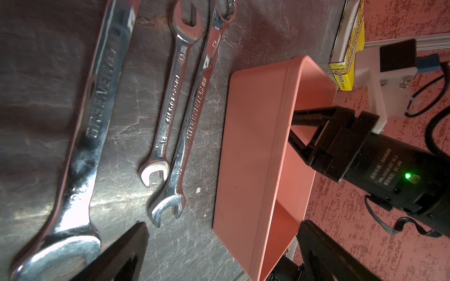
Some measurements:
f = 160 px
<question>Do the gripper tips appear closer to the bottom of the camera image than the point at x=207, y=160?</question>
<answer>Yes</answer>
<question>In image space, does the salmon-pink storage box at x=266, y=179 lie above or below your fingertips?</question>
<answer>Above</answer>
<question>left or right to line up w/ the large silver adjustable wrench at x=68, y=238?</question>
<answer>Left</answer>
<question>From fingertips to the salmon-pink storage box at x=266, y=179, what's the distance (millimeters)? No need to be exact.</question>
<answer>~73 millimetres</answer>
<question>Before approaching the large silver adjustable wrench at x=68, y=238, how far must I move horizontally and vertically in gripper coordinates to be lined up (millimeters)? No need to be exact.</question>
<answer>109 millimetres to the left, 20 millimetres down</answer>
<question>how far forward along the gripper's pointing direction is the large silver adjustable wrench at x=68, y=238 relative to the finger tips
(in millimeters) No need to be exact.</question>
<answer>~7 millimetres</answer>
